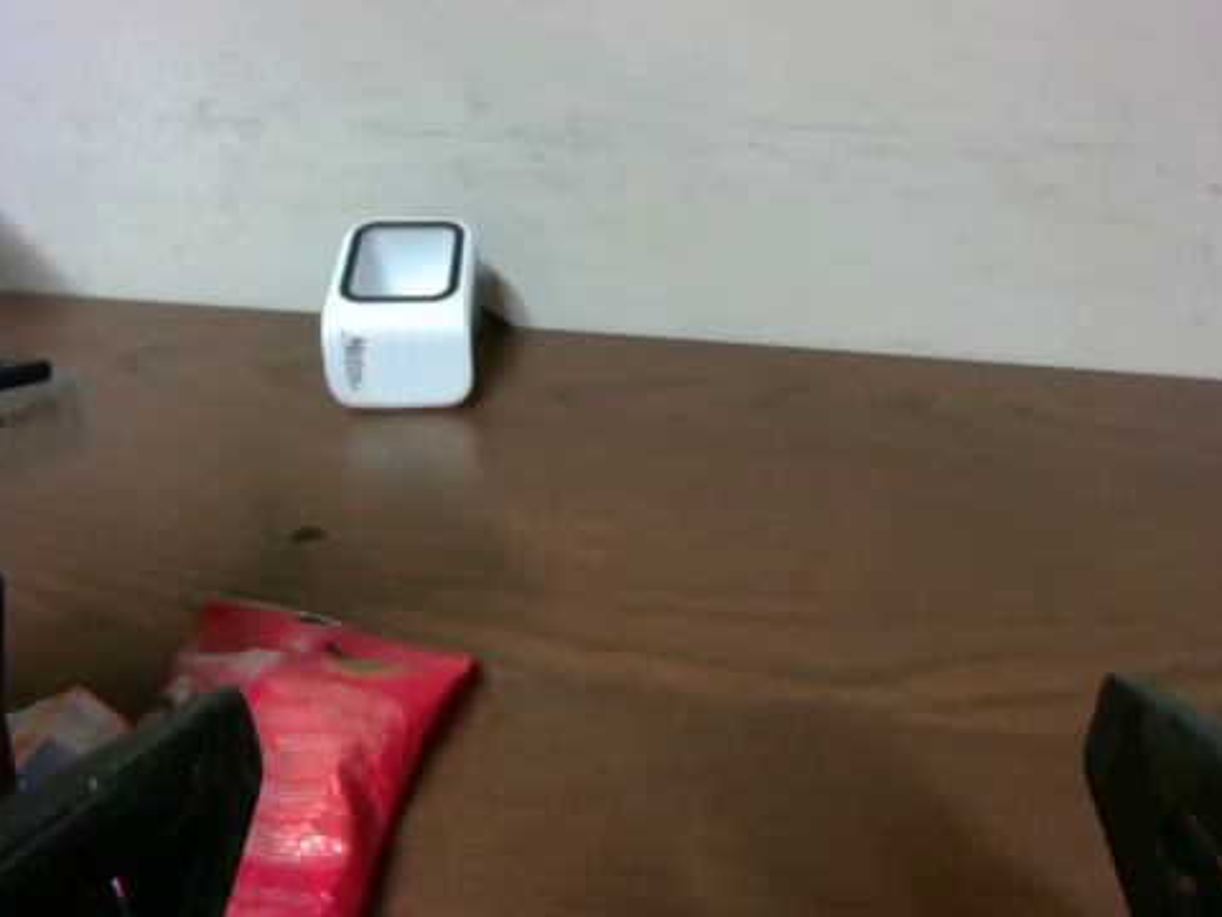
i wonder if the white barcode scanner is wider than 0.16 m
no
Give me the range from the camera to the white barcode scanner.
about 0.478 m
